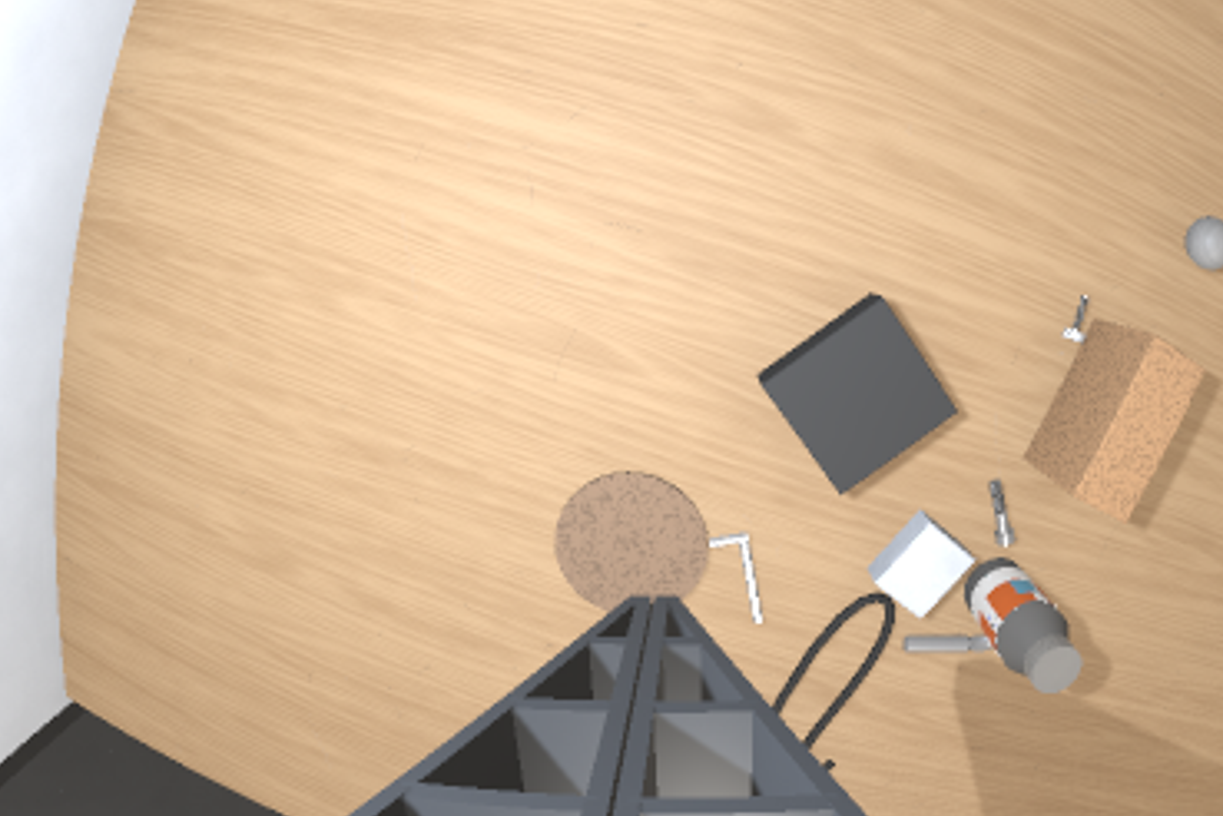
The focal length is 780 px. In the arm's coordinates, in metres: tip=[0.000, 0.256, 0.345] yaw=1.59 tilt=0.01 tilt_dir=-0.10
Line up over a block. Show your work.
Block: pixel (919, 565)
Going straight down, the gripper lands at: (687, 364)
Gap right in the picture ≈ 0.136 m
Gap up in the picture ≈ -0.117 m
Picture right, in the arm's axes = (cos(yaw), sin(yaw)) = (cos(1.59), sin(1.59)) = (-0.019, 1.000)
Picture up, in the arm's axes = (-sin(yaw), cos(yaw)) = (-1.000, -0.019)
Move = gap right × picture right + gap up × picture up = 0.136 × (-0.019, 1.000) + (-0.117) × (-1.000, -0.019) = (0.114, 0.138) m
New position = tip + move = (0.000, 0.256) + (0.114, 0.138) = (0.114, 0.394) m
Length of the move = √(0.114² + 0.138²) = 0.179 m
Already lined up (within 0.02 m)? 0.179 ≥ 0.02, so no
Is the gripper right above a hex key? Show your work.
Hex key: pixel (747, 568)
Going straight down, the gripper lands at: (687, 364)
Gap right in the picture ≈ 0.034 m
Gap up in the picture ≈ -0.125 m
Picture right, in the arm's axes = (cos(yaw), sin(yaw)) = (cos(1.59), sin(1.59)) = (-0.019, 1.000)
Picture up, in the arm's axes = (-sin(yaw), cos(yaw)) = (-1.000, -0.019)
Move = gap right × picture right + gap up × picture up = 0.034 × (-0.019, 1.000) + (-0.125) × (-1.000, -0.019) = (0.124, 0.036) m
New position = tip + move = (0.000, 0.256) + (0.124, 0.036) = (0.124, 0.292) m
Length of the move = √(0.124² + 0.036²) = 0.129 m
Lined up (within 0.02 m)? 0.129 ≥ 0.02, so no
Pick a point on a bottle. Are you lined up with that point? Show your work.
Bottle: pixel (1022, 625)
Going straight down, the gripper lands at: (687, 364)
Gap right in the picture ≈ 0.184 m
Gap up in the picture ≈ -0.134 m
Picture right, in the arm's axes = (cos(yaw), sin(yaw)) = (cos(1.59), sin(1.59)) = (-0.019, 1.000)
Picture up, in the arm's axes = (-sin(yaw), cos(yaw)) = (-1.000, -0.019)
Move = gap right × picture right + gap up × picture up = 0.184 × (-0.019, 1.000) + (-0.134) × (-1.000, -0.019) = (0.131, 0.187) m
New position = tip + move = (0.000, 0.256) + (0.131, 0.187) = (0.131, 0.443) m
Length of the move = √(0.131² + 0.187²) = 0.228 m
Lined up (within 0.02 m)? 0.228 ≥ 0.02, so no
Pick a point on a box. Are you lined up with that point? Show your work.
Box: pixel (856, 393)
Going straight down, the gripper lands at: (687, 364)
Gap right in the picture ≈ 0.092 m
Gap up in the picture ≈ -0.011 m
Picture right, in the arm's axes = (cos(yaw), sin(yaw)) = (cos(1.59), sin(1.59)) = (-0.019, 1.000)
Picture up, in the arm's axes = (-sin(yaw), cos(yaw)) = (-1.000, -0.019)
Move = gap right × picture right + gap up × picture up = 0.092 × (-0.019, 1.000) + (-0.011) × (-1.000, -0.019) = (0.009, 0.092) m
New position = tip + move = (0.000, 0.256) + (0.009, 0.092) = (0.009, 0.348) m
Length of the move = √(0.009² + 0.092²) = 0.092 m
Lined up (within 0.02 m)? 0.092 ≥ 0.02, so no
